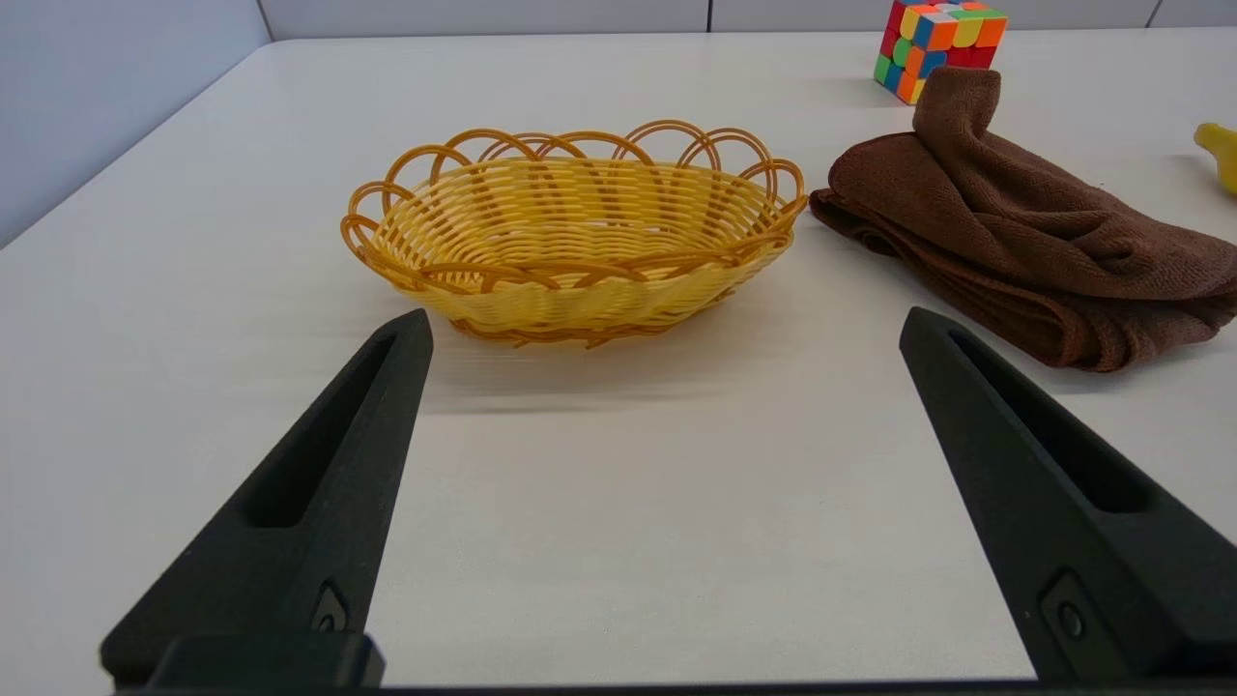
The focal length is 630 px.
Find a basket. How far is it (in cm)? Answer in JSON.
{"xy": [571, 242], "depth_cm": 29.7}
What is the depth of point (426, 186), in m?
0.280
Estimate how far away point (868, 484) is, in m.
0.208
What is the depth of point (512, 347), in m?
0.260
